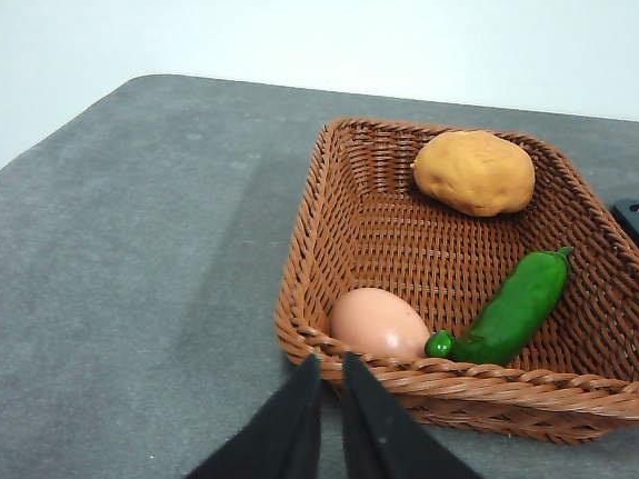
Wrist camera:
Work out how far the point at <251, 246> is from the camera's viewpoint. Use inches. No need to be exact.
15 in

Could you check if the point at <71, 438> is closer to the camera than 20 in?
yes

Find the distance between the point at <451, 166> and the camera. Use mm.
374 mm

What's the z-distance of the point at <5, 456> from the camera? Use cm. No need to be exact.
22 cm

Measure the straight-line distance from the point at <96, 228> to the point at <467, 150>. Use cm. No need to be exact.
28 cm

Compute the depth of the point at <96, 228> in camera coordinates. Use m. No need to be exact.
0.38 m

